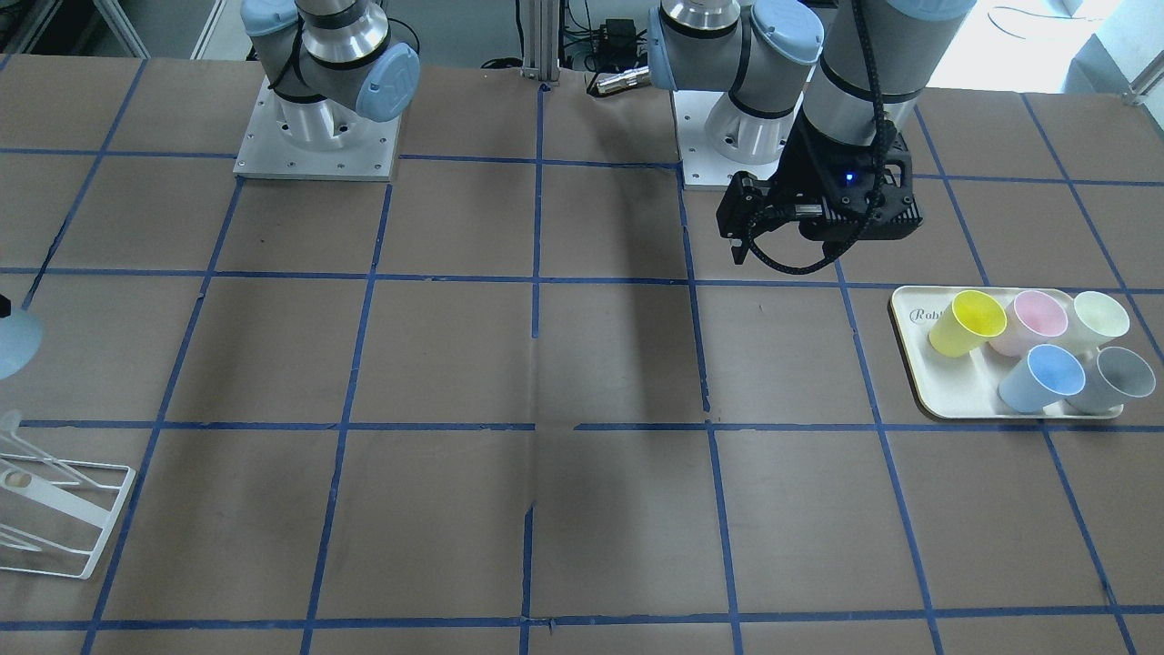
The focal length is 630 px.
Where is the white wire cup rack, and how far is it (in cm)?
(55, 518), 76.1 cm
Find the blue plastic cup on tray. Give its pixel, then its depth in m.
(1046, 374), 0.873 m
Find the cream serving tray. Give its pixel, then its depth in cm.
(967, 386), 90.7 cm
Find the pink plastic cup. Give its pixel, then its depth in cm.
(1032, 317), 92.1 cm
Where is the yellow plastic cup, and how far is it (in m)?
(971, 317), 0.921 m
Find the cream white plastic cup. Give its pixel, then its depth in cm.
(1094, 319), 92.1 cm
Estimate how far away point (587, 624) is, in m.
0.735
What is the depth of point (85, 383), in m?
0.852
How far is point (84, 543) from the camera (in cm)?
74.8
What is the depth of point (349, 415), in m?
0.851
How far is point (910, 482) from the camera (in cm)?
83.4
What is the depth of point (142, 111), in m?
1.100
